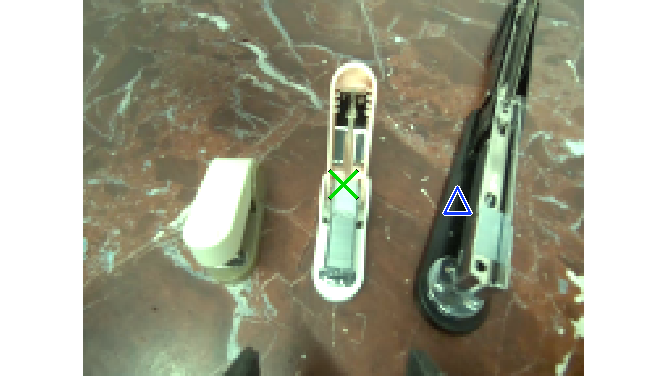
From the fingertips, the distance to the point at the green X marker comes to 8.4 centimetres.
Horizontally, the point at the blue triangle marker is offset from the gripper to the right.
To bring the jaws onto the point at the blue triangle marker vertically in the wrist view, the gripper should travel 2.0 centimetres up.
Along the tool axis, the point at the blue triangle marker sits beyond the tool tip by 8.2 centimetres.
